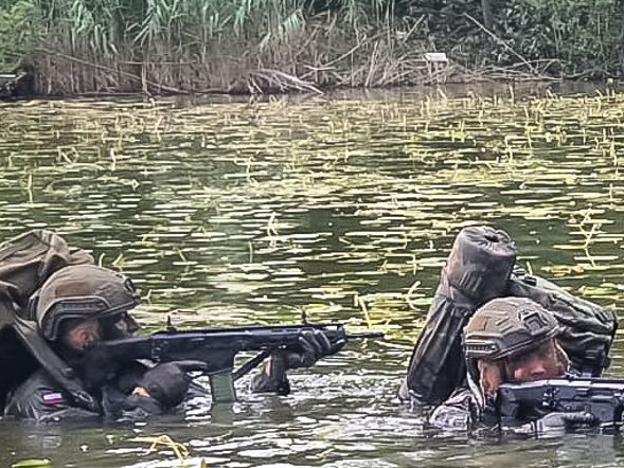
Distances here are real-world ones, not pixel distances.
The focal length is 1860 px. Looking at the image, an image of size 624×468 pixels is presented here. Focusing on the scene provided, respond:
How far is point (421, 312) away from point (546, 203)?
499 centimetres

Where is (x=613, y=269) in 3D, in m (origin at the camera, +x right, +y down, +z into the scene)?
(1.85, 0.22, 11.31)

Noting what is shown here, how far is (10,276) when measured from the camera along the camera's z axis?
8.13 metres

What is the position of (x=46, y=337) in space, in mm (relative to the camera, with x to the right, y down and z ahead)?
(-1141, 444, 8015)

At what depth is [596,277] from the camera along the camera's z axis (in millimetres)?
11012

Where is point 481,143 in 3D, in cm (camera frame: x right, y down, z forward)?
(193, -103, 2116)

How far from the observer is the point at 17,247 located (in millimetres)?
8427

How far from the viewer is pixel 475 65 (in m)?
37.8

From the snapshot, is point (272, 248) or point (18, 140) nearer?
point (272, 248)

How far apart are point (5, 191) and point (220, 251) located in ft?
15.9

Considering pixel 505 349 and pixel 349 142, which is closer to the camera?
pixel 505 349

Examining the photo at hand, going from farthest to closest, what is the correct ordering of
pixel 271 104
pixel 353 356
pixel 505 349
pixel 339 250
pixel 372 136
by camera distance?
pixel 271 104 > pixel 372 136 > pixel 339 250 > pixel 353 356 > pixel 505 349

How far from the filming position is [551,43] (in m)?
38.2

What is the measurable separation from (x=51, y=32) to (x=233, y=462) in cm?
2600

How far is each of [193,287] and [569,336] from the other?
427 cm

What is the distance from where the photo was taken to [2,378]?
8.20 meters

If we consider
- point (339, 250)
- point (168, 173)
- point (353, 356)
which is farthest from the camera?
point (168, 173)

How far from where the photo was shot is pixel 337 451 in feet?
23.4

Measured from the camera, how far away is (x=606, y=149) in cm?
1967

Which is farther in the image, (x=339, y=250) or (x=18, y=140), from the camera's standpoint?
(x=18, y=140)

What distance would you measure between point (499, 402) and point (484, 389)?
9 centimetres

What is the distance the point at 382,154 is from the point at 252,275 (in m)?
8.59

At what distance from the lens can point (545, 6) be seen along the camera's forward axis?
3822 cm
